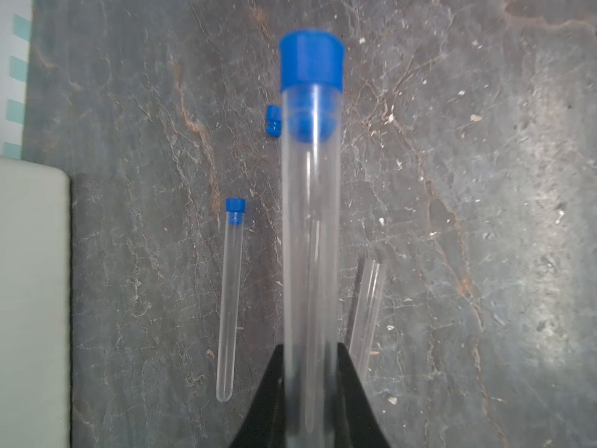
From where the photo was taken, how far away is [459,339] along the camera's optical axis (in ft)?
0.527

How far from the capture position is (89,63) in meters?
0.316

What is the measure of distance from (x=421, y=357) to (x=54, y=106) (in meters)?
0.496

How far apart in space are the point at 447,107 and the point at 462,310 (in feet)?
0.422

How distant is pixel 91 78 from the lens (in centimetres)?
31.4

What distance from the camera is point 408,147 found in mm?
175

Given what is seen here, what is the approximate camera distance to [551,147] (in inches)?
5.70

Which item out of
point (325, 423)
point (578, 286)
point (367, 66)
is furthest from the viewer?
point (367, 66)

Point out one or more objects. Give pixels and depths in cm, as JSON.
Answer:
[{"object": "counter", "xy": [529, 193], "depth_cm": 14.8}]

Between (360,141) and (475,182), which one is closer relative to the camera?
(475,182)

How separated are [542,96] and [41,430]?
1.654 ft

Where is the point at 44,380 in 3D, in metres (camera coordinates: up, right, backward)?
(-0.150, -0.260, -0.273)

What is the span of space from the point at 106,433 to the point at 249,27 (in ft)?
1.346

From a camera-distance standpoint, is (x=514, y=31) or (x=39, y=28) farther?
(x=39, y=28)

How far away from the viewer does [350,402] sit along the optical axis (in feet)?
0.202

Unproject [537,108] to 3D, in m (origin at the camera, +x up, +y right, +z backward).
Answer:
(0.068, 0.150, -0.148)

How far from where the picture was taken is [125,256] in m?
0.278

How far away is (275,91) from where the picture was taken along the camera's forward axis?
217 mm
